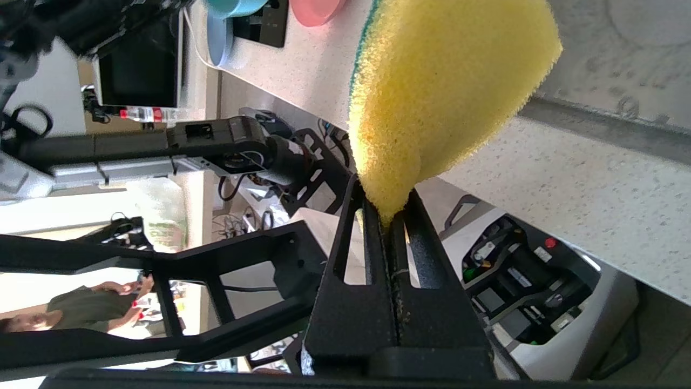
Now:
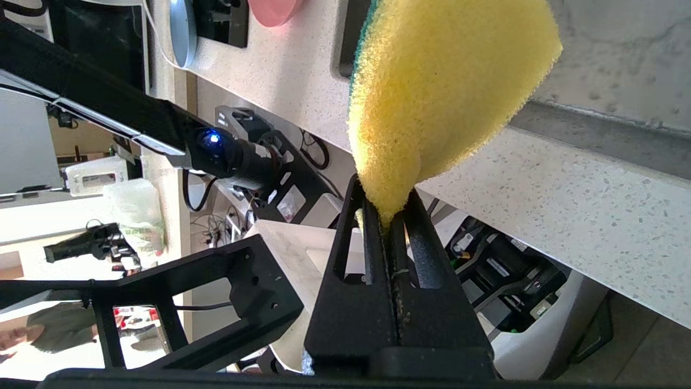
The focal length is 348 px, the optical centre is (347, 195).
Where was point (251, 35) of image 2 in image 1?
[289, 35]
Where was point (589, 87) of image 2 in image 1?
[630, 93]
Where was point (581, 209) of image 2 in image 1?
[627, 208]
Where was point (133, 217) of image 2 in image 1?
[157, 213]
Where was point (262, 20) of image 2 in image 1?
[302, 21]
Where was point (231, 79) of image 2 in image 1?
[265, 78]
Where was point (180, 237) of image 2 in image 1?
[201, 234]
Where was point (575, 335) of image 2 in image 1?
[599, 350]
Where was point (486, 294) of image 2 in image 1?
[506, 304]
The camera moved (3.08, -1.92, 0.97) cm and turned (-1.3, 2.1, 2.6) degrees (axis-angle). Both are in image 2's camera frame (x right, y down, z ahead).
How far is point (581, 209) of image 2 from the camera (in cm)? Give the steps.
Same point in image 1: (627, 208)
Lens distortion: small
Corrected for the turn = (627, 208) rotated by (1.3, -2.1, -2.6) degrees = (607, 188)
Parallax in x = 607 - 581 = 26 px
Pixels from centre = 607 - 347 = 260 px
Depth = (focal length * move right - pixels from centre * move ahead) / parallax = (348 * 3.08 - 260 * 0.97) / 26 = (1071.84 - 252.2) / 26 = 819.64 / 26 = 31.5 cm
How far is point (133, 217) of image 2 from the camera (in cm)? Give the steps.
Same point in image 1: (157, 213)
Lens distortion: small
Corrected for the turn = (157, 213) rotated by (1.3, -2.1, -2.6) degrees = (141, 214)
Parallax in x = 141 - 133 = 8 px, too small to triangulate
Depth: about 152.3 cm
